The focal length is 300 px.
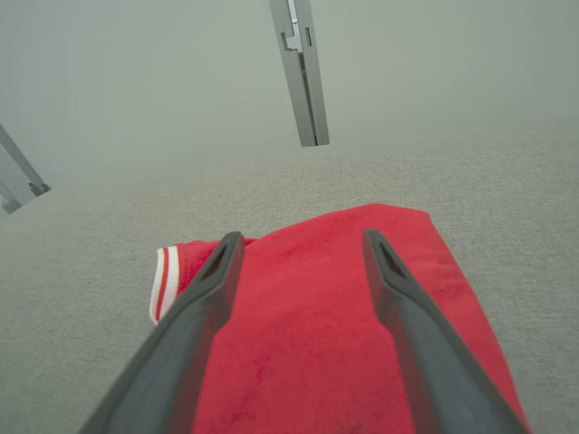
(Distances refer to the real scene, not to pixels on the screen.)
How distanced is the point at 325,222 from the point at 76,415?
0.715ft

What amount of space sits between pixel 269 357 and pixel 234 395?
26mm

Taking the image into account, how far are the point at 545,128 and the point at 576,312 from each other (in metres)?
0.29

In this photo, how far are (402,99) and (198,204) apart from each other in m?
0.53

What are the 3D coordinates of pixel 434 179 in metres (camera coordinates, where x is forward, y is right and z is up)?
(0.302, 0.148, 0.039)

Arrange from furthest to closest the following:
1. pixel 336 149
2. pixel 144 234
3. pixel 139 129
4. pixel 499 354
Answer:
pixel 139 129 > pixel 336 149 > pixel 144 234 > pixel 499 354

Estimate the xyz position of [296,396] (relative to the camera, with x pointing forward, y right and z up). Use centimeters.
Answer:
(14.7, 0.3, -8.9)

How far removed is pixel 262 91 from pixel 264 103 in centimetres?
3.0

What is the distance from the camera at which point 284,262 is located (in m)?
0.21

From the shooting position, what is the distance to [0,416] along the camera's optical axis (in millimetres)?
211

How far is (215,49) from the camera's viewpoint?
0.68m

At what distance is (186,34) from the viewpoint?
2.187 ft

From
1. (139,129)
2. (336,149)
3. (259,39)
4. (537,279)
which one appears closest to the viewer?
(537,279)

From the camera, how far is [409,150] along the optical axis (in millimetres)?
369

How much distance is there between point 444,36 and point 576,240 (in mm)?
527

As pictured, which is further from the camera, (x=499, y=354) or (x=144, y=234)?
(x=144, y=234)

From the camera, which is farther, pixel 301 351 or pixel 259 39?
pixel 259 39

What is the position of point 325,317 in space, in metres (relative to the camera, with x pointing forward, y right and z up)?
(0.168, 0.020, -0.057)

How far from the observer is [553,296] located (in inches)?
7.15

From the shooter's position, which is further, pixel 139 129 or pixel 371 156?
pixel 139 129

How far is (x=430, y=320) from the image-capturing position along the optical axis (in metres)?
0.07

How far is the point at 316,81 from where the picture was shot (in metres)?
0.68

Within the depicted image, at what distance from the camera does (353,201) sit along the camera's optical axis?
29.7cm
